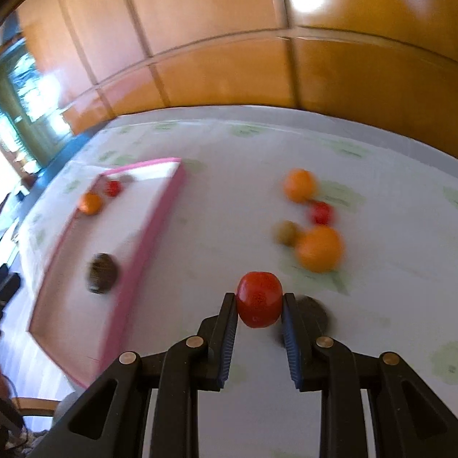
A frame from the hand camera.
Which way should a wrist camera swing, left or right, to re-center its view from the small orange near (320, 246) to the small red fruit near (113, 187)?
left

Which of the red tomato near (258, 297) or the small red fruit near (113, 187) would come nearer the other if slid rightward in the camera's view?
the small red fruit

